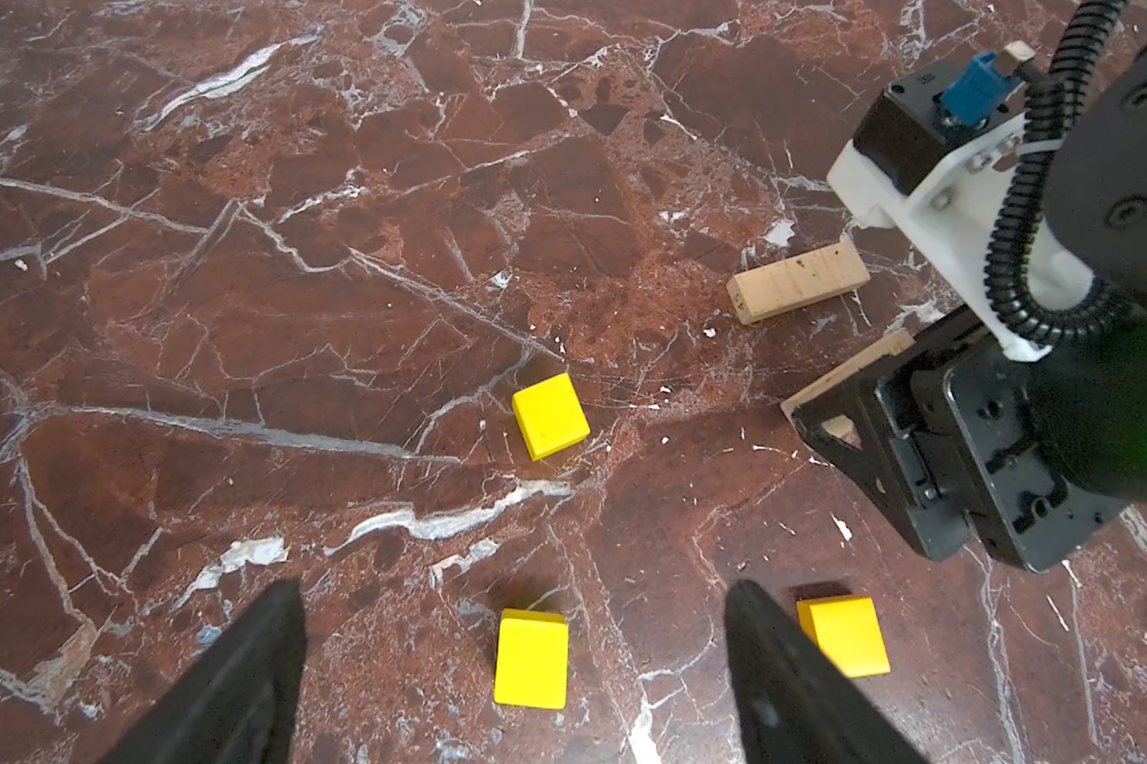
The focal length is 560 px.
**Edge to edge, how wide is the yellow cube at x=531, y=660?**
3.1 centimetres

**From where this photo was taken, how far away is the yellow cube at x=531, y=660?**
23.9 centimetres

